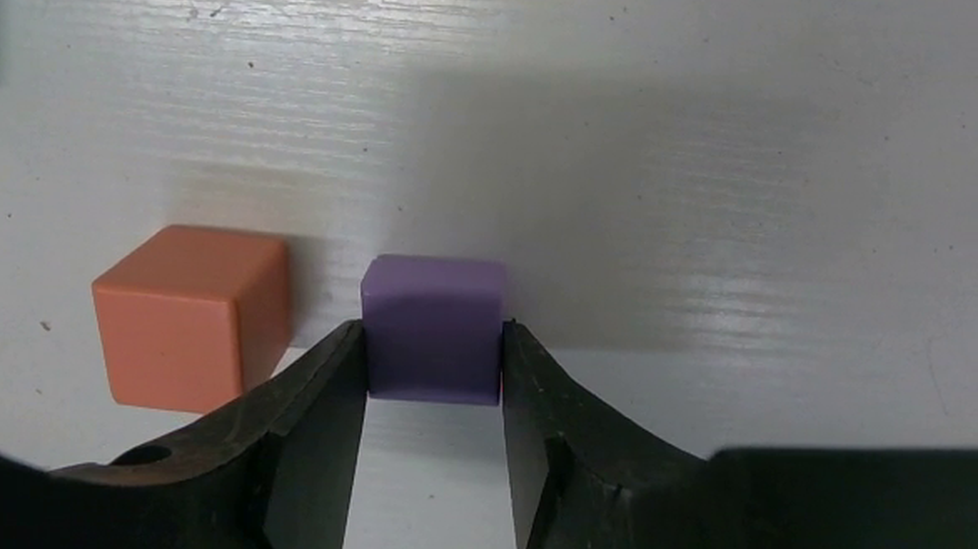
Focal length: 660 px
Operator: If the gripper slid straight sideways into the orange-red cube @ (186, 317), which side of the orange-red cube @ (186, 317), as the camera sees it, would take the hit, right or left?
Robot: right
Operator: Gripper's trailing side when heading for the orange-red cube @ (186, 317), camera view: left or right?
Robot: right
